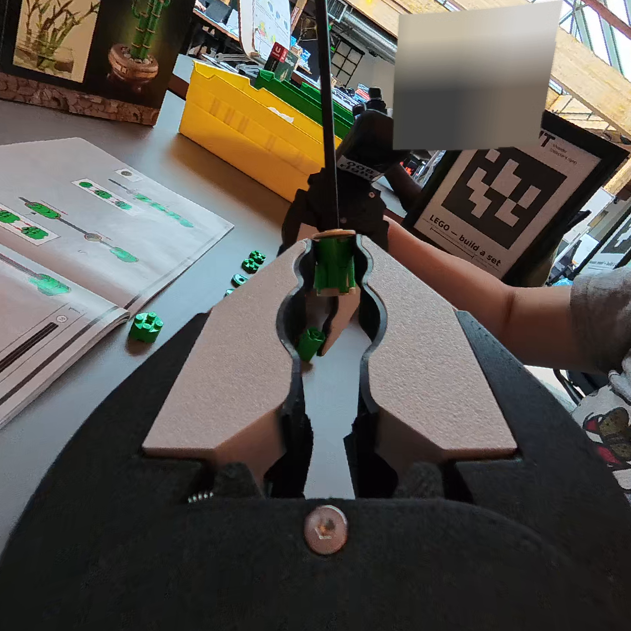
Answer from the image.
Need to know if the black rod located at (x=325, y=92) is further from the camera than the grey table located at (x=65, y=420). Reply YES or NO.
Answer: NO.
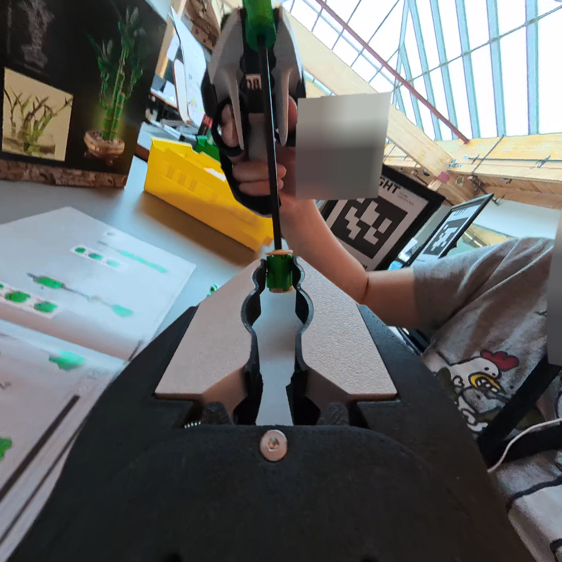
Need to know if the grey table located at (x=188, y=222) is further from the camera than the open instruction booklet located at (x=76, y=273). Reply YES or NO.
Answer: YES.
